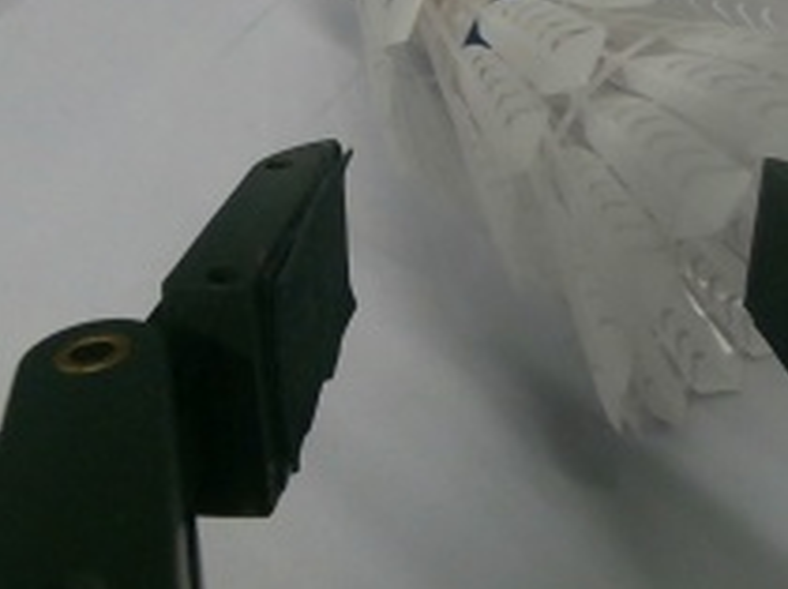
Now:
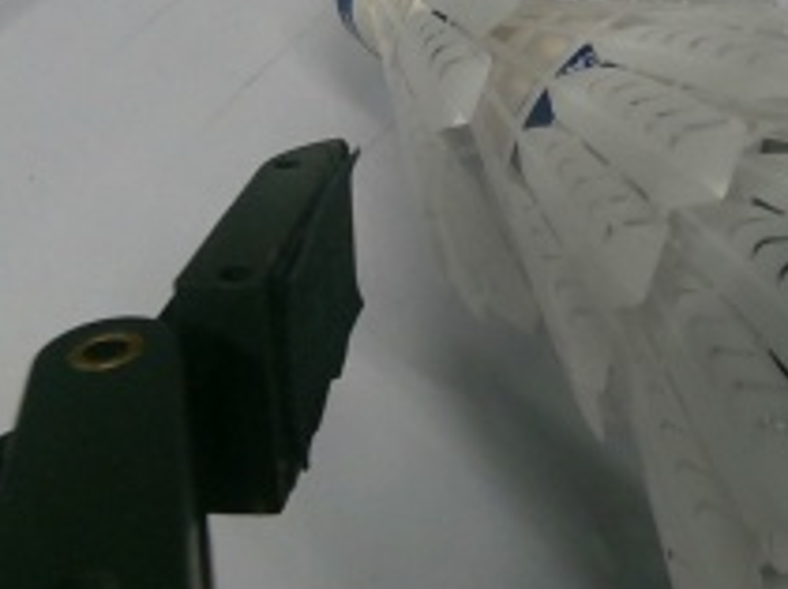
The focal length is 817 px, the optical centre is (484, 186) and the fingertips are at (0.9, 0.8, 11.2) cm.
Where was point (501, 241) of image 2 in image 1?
[448, 143]
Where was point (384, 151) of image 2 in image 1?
[363, 83]
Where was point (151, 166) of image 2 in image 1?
[168, 102]
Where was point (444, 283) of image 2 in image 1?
[405, 178]
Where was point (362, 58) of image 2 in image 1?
[344, 2]
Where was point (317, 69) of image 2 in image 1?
[308, 15]
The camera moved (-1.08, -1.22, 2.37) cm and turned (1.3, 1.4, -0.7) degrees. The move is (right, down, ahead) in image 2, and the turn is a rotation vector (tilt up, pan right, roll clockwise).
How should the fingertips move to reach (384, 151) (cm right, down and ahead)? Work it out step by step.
Same point in image 1: (363, 83)
Lens distortion: small
Corrected for the turn = (363, 83) rotated by (-1.3, -1.4, 0.7) degrees = (344, 100)
Shift in y = 100 - 151 = -51 px
Pixels from centre = 100 - 186 = -86 px
Depth = (focal length * move down - pixels from centre * move ahead) / shift = (817 * (-1.22) - (-86) * 2.37) / (-51) = (-996.74 - (-203.82)) / (-51) = -792.92 / (-51) = 15.5 cm
Right of the camera = (x - centre x) * depth / focal length = (384 - 484) * 15.5 / 817 = -1.9 cm
Down from the camera = (y - centre y) * depth / focal length = (151 - 186) * 15.5 / 817 = -0.7 cm
From the fingertips = (right, down, depth) - fingertips = (-1.9, -0.7, 15.5) - (0.9, 0.8, 11.2) = (-2.8, -1.5, 4.3) cm
Would the fingertips close on that exact spot? no
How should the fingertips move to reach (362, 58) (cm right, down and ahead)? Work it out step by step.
Same point in image 1: (344, 2)
Lens distortion: small
Corrected for the turn = (344, 2) rotated by (-1.3, -1.4, 0.7) degrees = (326, 19)
Shift in y = 19 - 58 = -39 px
Pixels from centre = 19 - 186 = -167 px
Depth = (focal length * move down - pixels from centre * move ahead) / shift = (817 * (-1.22) - (-167) * 2.37) / (-39) = (-996.74 - (-395.79)) / (-39) = -600.95 / (-39) = 15.4 cm
Right of the camera = (x - centre x) * depth / focal length = (362 - 484) * 15.4 / 817 = -2.3 cm
Down from the camera = (y - centre y) * depth / focal length = (58 - 186) * 15.4 / 817 = -2.4 cm
From the fingertips = (right, down, depth) - fingertips = (-2.3, -2.4, 15.4) - (0.9, 0.8, 11.2) = (-3.2, -3.2, 4.2) cm
Would the fingertips close on that exact spot? no
